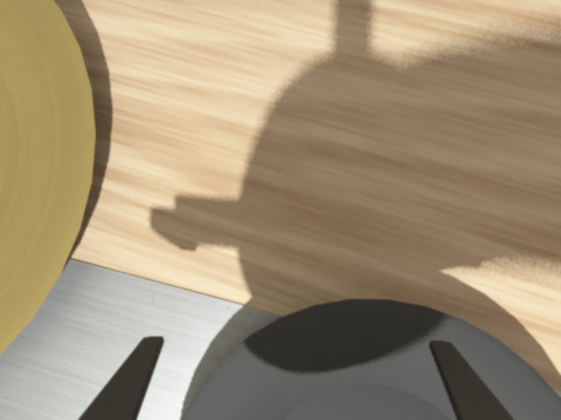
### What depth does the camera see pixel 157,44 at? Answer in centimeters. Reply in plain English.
The depth is 19.4 cm.

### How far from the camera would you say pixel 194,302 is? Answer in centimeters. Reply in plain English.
Around 17.7 cm.

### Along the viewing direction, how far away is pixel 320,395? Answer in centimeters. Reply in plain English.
16.3 cm or so.

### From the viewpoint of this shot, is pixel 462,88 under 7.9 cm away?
nope

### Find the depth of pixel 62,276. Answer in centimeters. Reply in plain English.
Its depth is about 18.5 cm.

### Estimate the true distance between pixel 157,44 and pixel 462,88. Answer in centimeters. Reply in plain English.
Best guess: 14.9 cm.

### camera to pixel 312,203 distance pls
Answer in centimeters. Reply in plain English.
The depth is 17.7 cm.

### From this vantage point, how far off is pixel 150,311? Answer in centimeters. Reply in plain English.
Approximately 17.9 cm.

